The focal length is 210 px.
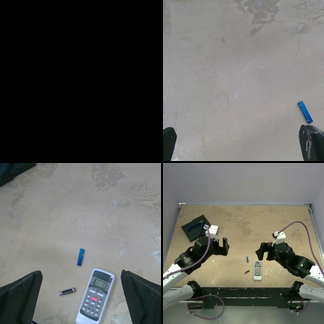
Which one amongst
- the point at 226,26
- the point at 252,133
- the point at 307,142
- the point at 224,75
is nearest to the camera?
the point at 307,142

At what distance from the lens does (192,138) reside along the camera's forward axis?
347mm

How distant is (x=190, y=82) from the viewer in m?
0.37

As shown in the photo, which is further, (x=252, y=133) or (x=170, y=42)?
(x=170, y=42)

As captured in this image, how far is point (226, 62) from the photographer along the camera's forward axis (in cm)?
39.4

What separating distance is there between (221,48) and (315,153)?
12.16 inches

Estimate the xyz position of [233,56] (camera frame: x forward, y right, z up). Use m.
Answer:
(0.400, -0.018, 0.045)

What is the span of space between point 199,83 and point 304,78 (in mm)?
197

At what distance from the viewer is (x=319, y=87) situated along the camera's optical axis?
0.40m

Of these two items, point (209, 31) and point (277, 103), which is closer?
point (277, 103)

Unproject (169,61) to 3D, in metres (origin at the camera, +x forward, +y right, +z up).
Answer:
(0.381, -0.131, 0.033)

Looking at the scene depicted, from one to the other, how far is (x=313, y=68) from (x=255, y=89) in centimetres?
12.6

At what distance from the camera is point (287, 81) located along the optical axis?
1.307 ft

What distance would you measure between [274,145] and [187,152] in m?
0.15

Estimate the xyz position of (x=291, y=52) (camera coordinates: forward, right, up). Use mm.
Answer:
(418, 95, 54)

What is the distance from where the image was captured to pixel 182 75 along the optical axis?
1.234 ft

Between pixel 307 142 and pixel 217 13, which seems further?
pixel 217 13

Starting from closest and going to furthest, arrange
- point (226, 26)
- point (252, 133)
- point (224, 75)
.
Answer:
point (252, 133) → point (224, 75) → point (226, 26)

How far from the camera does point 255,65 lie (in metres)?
0.40

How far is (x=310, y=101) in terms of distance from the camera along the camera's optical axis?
39.2 cm

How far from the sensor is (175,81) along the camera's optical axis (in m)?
0.37

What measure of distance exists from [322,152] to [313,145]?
13 mm

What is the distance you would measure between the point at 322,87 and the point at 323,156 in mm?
315
